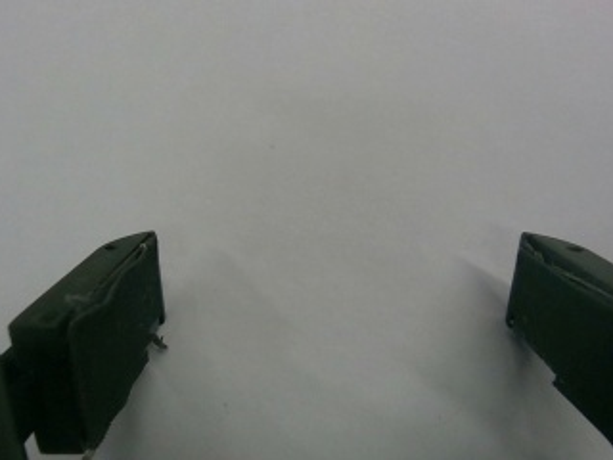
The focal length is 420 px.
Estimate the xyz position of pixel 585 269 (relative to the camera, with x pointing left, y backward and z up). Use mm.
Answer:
(-47, -71, -7)

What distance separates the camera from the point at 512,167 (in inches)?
4.91

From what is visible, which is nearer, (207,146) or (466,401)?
(466,401)

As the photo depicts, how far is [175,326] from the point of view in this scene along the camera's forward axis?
101mm

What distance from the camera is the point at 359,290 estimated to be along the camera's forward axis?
0.349 ft

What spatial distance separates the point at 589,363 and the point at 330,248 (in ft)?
0.201

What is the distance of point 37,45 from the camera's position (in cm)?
14.6

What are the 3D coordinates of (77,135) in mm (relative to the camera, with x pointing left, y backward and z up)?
(71, -127, 29)

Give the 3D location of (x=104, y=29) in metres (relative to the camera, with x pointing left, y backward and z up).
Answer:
(0.074, -0.150, 0.073)

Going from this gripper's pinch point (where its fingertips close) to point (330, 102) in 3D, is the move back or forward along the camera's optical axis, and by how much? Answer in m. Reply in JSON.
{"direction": "forward", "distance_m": 0.022}

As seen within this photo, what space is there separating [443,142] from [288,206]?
0.052 m

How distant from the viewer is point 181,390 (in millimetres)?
95

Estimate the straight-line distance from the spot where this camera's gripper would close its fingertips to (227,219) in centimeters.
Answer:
3.0

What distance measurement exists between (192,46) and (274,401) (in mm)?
121

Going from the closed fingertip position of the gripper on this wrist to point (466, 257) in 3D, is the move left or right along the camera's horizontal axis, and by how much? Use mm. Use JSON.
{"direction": "right", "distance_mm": 35}

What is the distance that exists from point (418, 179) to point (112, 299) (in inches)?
3.48

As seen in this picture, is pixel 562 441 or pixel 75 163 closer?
pixel 562 441

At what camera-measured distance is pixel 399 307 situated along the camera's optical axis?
105 mm

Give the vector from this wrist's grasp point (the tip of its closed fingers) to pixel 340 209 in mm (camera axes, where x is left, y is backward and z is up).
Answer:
(-2, -4, 12)

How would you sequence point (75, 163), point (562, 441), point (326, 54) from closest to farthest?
1. point (562, 441)
2. point (75, 163)
3. point (326, 54)

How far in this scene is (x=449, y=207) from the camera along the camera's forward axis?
118 millimetres

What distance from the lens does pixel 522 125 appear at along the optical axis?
13.2 centimetres

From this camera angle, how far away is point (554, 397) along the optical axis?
97 mm

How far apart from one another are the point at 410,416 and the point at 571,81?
124 mm

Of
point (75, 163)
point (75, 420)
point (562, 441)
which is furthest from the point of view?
point (75, 163)

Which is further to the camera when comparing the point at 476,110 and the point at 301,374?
the point at 476,110

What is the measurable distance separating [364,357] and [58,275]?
0.264 feet
